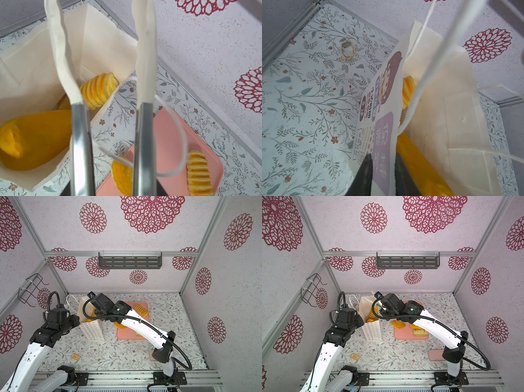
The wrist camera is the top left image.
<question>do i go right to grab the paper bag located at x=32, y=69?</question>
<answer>No</answer>
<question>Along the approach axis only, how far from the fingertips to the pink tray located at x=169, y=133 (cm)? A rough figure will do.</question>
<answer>31 cm forward.</answer>
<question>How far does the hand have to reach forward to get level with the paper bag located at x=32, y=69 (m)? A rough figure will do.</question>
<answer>Around 0.14 m to go.</answer>
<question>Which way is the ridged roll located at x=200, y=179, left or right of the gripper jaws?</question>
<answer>Right, judging by the image.</answer>
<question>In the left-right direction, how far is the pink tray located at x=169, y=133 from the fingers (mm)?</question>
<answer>Estimate: 184 mm right.</answer>
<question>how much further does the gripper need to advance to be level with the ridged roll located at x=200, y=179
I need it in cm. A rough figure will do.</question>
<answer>It's 20 cm.</answer>
